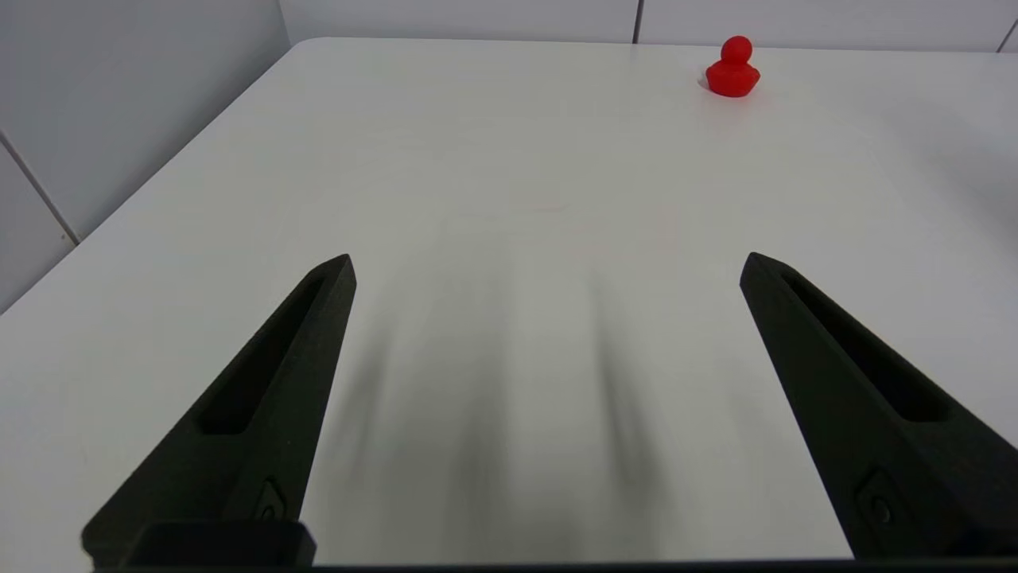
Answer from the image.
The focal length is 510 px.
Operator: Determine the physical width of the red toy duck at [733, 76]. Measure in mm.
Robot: 38 millimetres, roughly.
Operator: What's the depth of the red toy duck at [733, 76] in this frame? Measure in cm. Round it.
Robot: Maybe 45 centimetres.
